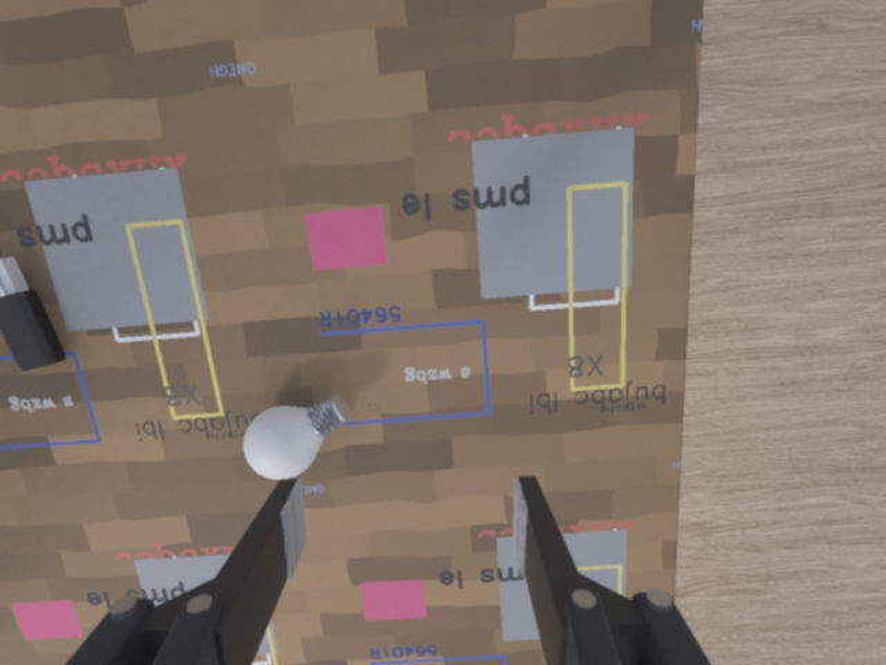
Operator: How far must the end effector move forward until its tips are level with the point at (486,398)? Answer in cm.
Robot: It's 8.1 cm.
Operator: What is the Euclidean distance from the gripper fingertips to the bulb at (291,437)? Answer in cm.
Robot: Around 7.7 cm, I'd say.
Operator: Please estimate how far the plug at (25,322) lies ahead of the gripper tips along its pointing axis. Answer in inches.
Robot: It's 2.9 in.
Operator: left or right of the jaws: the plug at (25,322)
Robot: It's left for the plug at (25,322).
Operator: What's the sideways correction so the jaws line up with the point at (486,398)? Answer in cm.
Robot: From here, 3.2 cm right.
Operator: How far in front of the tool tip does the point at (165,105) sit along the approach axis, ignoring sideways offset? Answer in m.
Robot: About 0.084 m, forward only.
